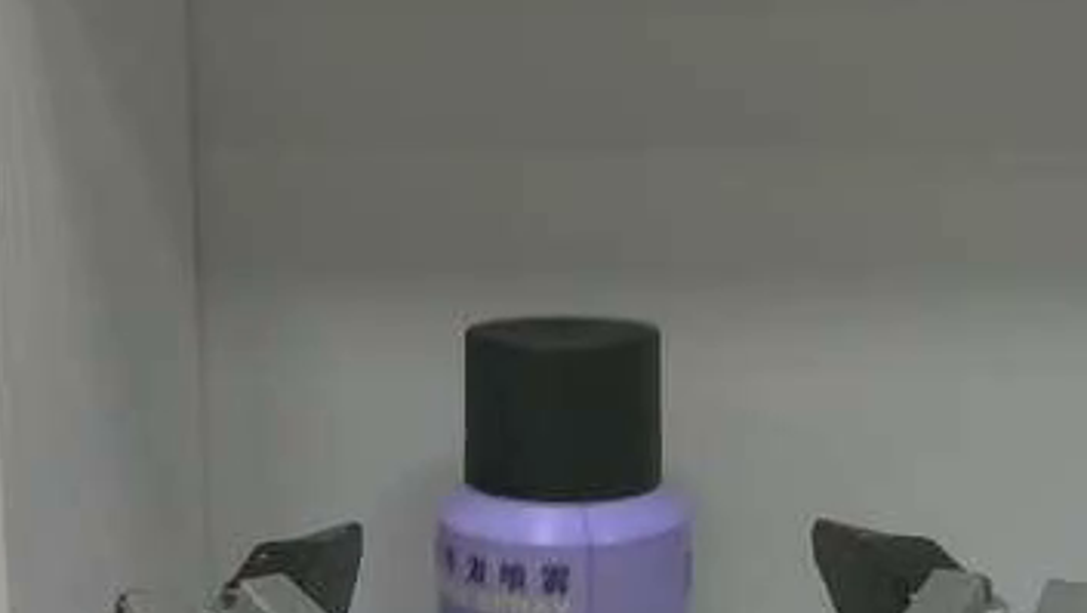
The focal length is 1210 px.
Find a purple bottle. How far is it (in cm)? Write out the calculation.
Pixel: (561, 546)
Endpoints: (460, 489), (663, 489)
Size in pixels = 663 − 460 = 203 px
Actual size ≈ 3.4 cm
Depth = focal length × actual size / size in pixels = 1210 × 3.4 / 203 = 20.3 cm
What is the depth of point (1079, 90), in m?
0.254
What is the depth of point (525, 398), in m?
0.197
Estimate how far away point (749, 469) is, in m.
0.262
